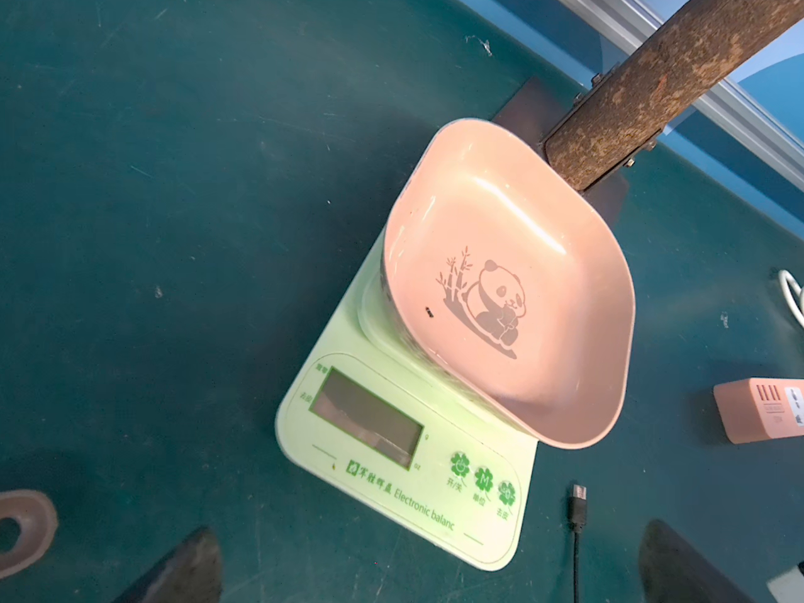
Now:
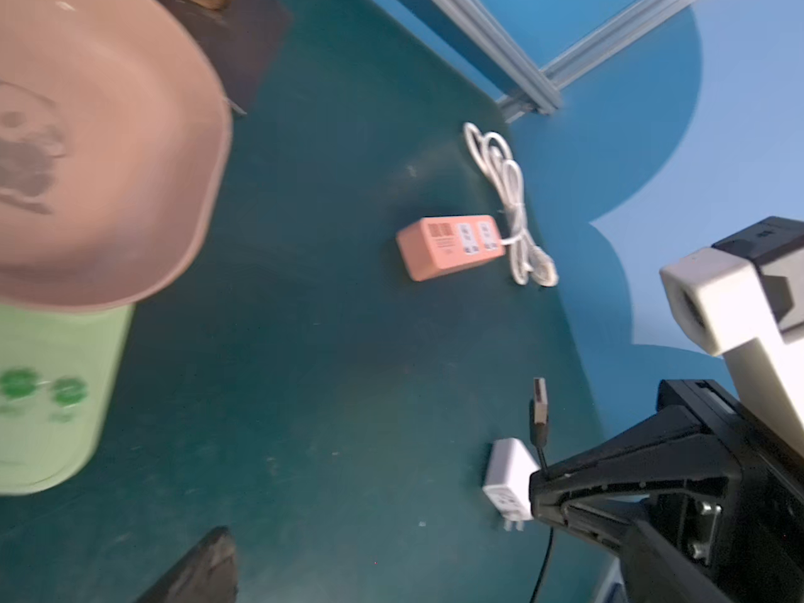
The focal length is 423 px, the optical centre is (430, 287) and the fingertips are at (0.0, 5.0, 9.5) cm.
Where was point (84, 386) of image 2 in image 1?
[514, 492]
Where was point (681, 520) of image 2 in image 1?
out of view
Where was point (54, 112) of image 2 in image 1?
[519, 286]
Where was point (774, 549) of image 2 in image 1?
out of view
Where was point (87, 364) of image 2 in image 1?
[515, 474]
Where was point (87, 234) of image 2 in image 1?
[533, 376]
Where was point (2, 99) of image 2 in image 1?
[498, 277]
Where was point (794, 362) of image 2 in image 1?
out of view
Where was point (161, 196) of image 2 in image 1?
[579, 352]
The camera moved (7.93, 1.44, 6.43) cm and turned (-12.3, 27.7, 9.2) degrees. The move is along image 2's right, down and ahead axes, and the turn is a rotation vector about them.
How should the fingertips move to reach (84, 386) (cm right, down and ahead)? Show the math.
Same point in image 1: (514, 492)
Lens distortion: small
Corrected for the turn = (514, 492) rotated by (12.3, -27.7, -9.2) degrees = (330, 390)
Parallax in x = 330 - 84 = 246 px
Pixels from centre = 330 - 430 = -100 px
Depth = (focal length * move right - pixels from centre * move ahead) / parallax = (423 * 7.93 - (-100) * 6.43) / 246 = (3354.39 - (-643)) / 246 = 3997.39 / 246 = 16.2 cm
Right of the camera: about -13.3 cm
Down from the camera: about 3.5 cm
Offset = (right, down, depth) - fingertips = (-13.3, 3.5, 16.2) - (0.0, 5.0, 9.5) = (-13.3, -1.5, 6.7) cm
Is that point where the fingertips would close? no
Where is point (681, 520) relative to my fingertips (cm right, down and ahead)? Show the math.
Same point in image 1: out of view, so can't triangulate
Estimated depth: about 17.0 cm
Right of the camera: about 10.1 cm
Down from the camera: about 8.7 cm
Offset = (right, down, depth) - fingertips = (10.1, 8.7, 17.0) - (0.0, 5.0, 9.5) = (10.1, 3.7, 7.5) cm
Is that point where the fingertips would close? no
